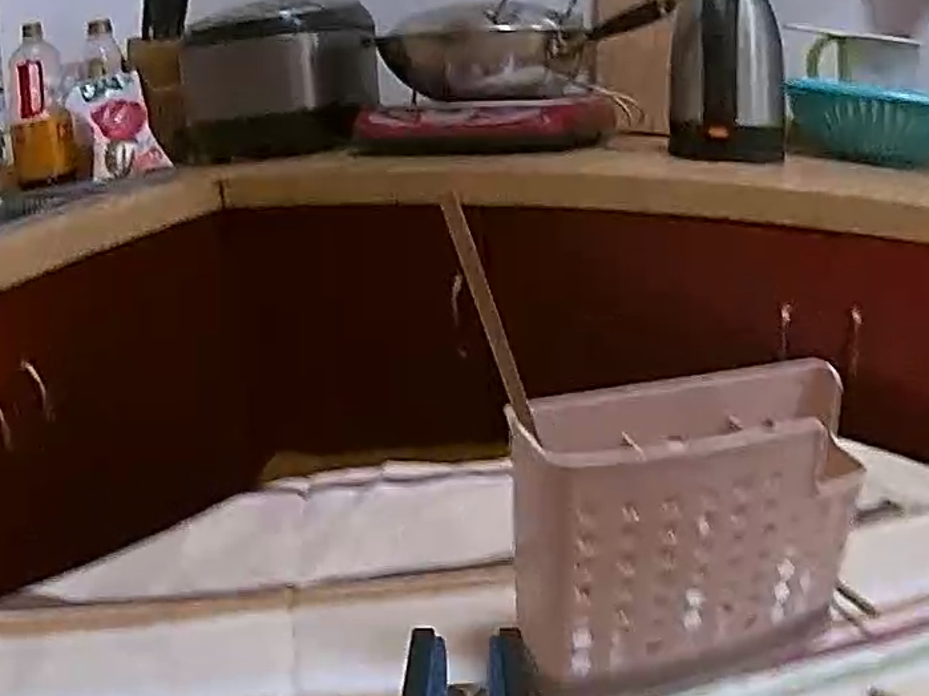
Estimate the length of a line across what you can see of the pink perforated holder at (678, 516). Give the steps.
True span ≈ 15.1 cm
Edges: (666, 381), (710, 673)
Apparent span = sqrt((710 - 666)^2 + (673 - 381)^2) = 295 px
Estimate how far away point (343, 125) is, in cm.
109.6
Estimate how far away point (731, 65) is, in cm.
82.1
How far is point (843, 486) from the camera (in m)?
0.38
